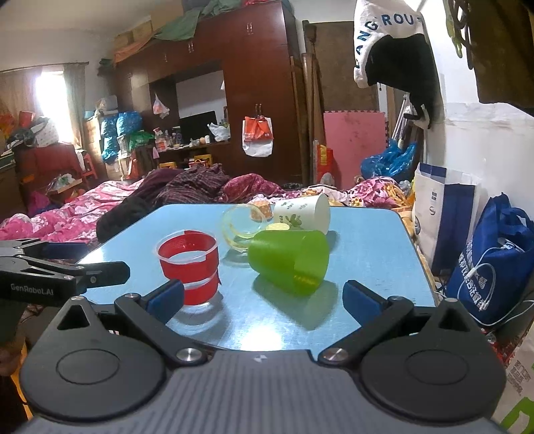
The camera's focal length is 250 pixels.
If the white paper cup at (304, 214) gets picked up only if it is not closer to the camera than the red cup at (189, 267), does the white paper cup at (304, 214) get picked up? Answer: Yes.
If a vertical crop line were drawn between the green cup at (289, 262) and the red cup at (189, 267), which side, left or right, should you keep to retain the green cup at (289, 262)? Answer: Right.
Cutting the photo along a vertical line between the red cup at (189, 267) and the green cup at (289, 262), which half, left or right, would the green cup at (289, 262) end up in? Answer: Right.
